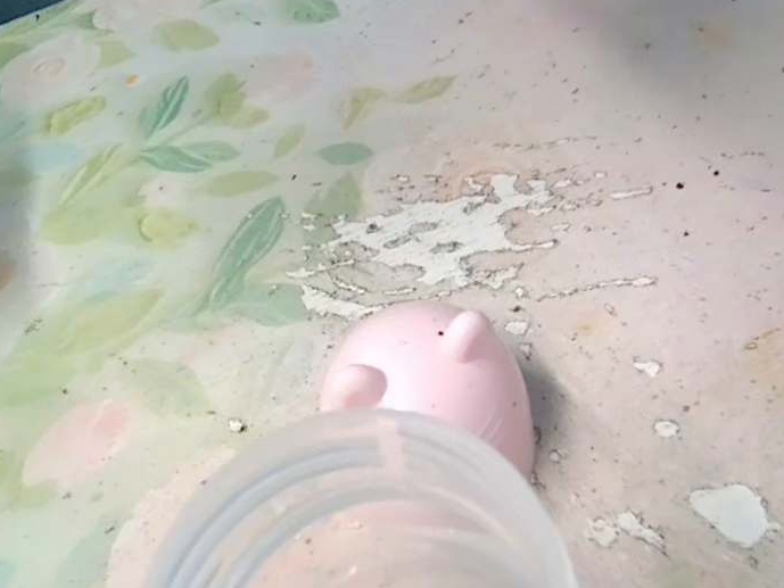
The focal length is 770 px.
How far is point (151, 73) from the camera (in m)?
0.433
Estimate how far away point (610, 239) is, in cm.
29.5
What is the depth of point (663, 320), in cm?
26.9
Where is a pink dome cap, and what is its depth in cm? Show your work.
Position in the image: (422, 370)
Opposite edges: (341, 342), (531, 404)
Apparent size = sqrt((531 - 341)**2 + (404 - 342)**2) = 200 px
Physical size ~ 5.9 cm
Distance = focal length * physical size / apparent size = 770 * 5.9 / 200 = 22.7 cm
